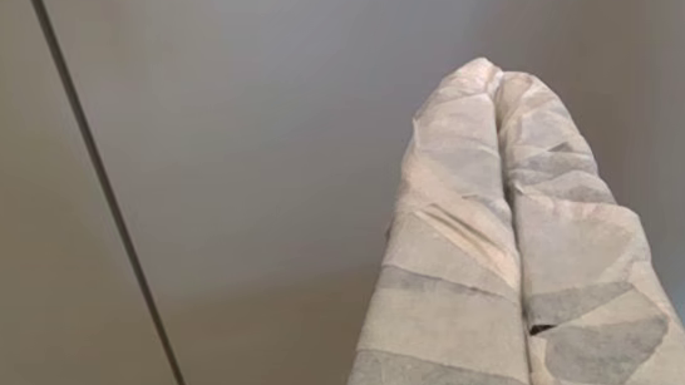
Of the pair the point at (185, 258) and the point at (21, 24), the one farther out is the point at (185, 258).
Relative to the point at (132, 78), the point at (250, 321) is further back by fifteen centimetres.
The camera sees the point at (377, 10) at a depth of thirty-nine centimetres.
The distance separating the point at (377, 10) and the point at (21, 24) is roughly sixteen centimetres.
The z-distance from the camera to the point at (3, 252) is forty-three centimetres.
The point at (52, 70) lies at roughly thirty-seven centimetres from the camera.
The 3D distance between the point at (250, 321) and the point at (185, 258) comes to eight centimetres.
